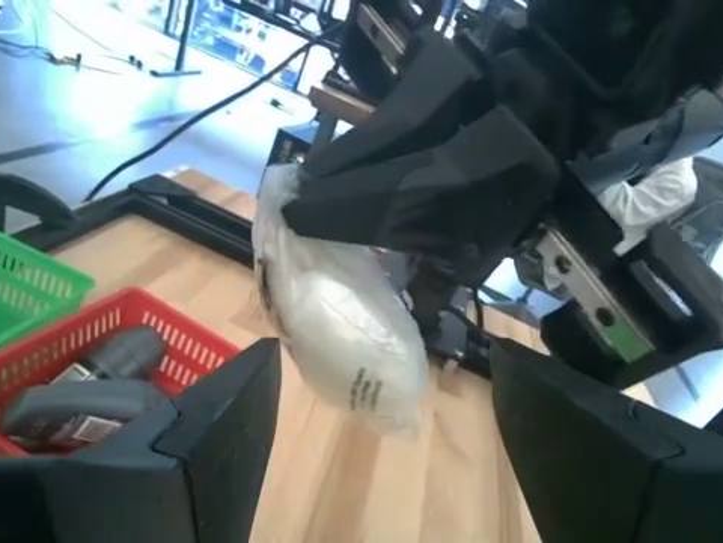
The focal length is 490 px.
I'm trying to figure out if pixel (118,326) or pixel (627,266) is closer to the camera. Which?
pixel (627,266)
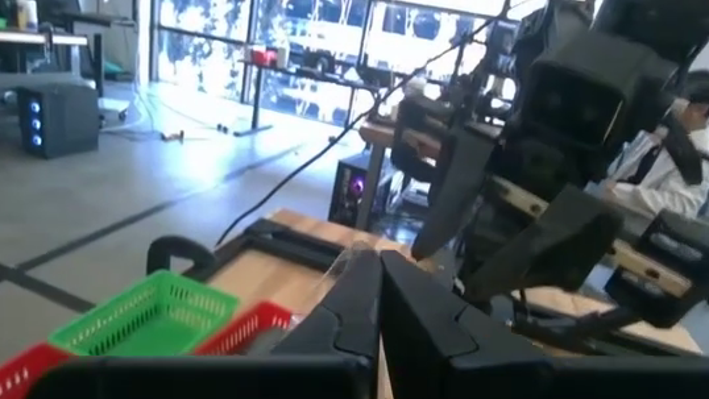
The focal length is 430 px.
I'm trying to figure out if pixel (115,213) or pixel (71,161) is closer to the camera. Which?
pixel (115,213)
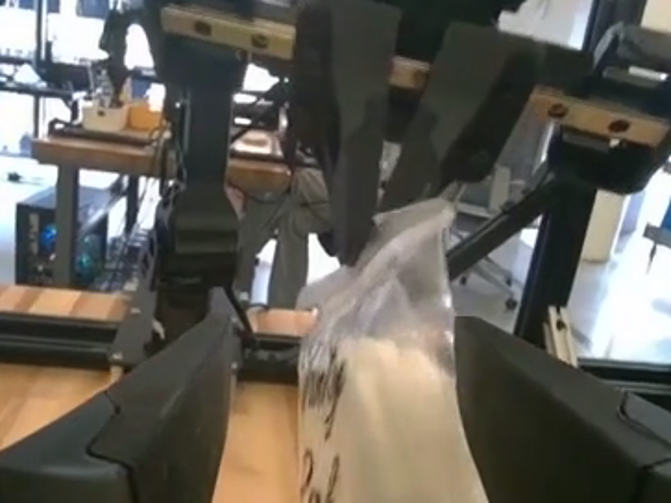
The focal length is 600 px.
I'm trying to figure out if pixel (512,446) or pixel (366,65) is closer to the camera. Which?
pixel (512,446)
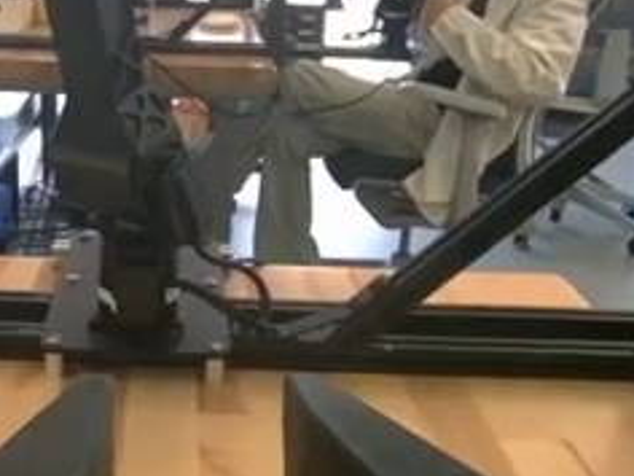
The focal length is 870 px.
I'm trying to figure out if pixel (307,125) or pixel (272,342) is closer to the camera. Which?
pixel (272,342)
